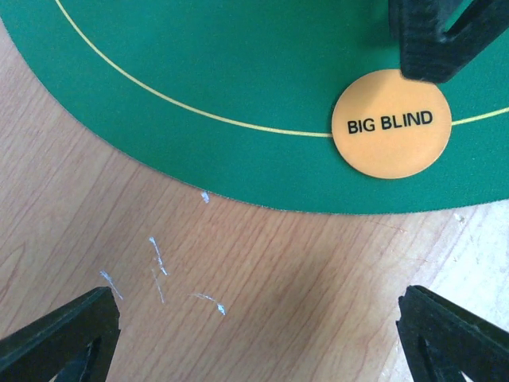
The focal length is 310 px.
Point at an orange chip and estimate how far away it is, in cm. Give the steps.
Pixel: (391, 119)
Opposite edges: (336, 103), (445, 147)
Apparent span = √((445 − 336)² + (147 − 103)²) = 118 px
Actual span ≈ 4.9 cm
Distance from the camera = focal length × actual span / apparent span = 310 × 4.9 / 118 = 12.9 cm
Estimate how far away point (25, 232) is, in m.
0.173
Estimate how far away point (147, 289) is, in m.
0.155
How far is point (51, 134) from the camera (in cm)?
17.6
